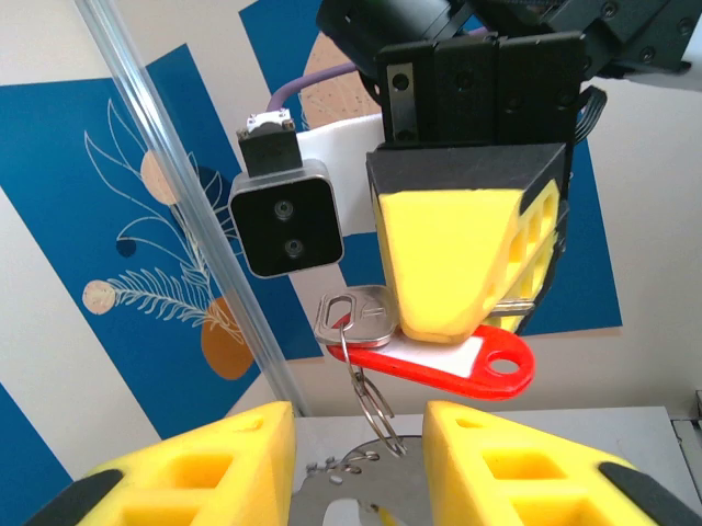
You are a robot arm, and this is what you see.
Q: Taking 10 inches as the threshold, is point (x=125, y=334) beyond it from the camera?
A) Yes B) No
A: A
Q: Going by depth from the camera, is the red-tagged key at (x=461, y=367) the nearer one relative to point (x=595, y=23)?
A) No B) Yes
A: B
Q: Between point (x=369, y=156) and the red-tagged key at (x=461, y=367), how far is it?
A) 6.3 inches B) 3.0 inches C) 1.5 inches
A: B
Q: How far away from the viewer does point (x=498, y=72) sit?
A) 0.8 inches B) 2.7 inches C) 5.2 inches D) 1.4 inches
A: C
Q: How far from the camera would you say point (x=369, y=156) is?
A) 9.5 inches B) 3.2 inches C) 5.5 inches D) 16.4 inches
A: C
